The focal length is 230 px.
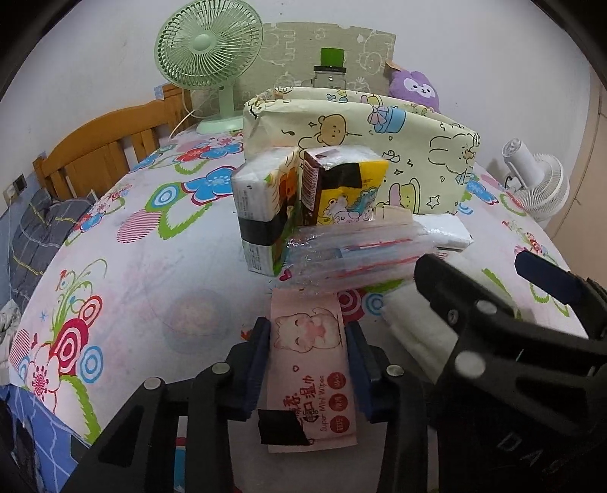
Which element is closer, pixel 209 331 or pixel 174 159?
pixel 209 331

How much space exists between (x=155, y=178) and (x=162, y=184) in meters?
0.04

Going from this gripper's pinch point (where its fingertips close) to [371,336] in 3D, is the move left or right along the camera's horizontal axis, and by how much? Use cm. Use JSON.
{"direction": "right", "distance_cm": 3.8}

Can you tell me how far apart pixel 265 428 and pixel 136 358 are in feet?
0.30

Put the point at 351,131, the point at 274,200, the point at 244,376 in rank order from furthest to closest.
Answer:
1. the point at 351,131
2. the point at 274,200
3. the point at 244,376

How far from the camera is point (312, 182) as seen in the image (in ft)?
0.42

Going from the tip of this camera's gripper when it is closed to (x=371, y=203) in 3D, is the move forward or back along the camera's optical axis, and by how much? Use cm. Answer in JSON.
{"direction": "forward", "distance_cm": 2.0}

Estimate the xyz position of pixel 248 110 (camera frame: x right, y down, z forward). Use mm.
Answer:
(-38, -103, 128)

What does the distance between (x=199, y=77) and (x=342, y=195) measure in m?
0.42

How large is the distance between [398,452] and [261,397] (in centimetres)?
7.8

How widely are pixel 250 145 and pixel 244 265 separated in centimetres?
8.7

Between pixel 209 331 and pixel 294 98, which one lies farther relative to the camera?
pixel 294 98

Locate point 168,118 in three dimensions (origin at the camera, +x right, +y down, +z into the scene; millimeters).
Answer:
(-394, -420, 485)

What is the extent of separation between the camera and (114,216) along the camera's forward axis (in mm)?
212

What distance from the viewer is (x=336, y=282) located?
0.14 metres

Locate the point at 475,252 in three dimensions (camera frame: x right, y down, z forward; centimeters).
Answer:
(15.9, -1.2, 17.7)

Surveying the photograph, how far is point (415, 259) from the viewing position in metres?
0.14

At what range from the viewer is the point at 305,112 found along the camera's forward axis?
0.423ft

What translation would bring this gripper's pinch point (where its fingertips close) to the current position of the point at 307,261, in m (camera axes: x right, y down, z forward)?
(0.001, -0.037, 0.007)

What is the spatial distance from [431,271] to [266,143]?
0.13 metres

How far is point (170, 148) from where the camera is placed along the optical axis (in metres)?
0.37

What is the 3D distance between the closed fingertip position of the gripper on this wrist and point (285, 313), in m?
0.01

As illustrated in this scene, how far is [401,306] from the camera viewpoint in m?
0.12

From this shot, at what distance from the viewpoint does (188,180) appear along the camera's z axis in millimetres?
259

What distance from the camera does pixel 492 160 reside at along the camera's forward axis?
0.59 meters

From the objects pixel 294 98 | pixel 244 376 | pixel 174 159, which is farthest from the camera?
pixel 174 159

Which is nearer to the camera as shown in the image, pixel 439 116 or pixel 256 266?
pixel 256 266
